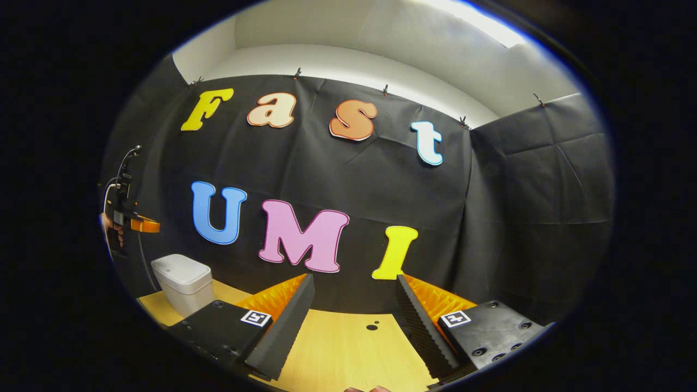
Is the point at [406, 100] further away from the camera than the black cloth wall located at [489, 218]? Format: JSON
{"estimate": true}
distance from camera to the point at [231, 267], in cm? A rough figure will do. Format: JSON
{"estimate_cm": 68}
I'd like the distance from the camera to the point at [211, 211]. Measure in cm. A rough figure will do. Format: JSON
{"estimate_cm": 64}
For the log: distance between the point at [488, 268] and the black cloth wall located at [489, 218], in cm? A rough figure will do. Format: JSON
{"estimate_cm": 28}
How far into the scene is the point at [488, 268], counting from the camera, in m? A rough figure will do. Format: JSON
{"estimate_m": 0.58}
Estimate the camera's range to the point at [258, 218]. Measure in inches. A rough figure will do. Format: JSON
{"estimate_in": 28}
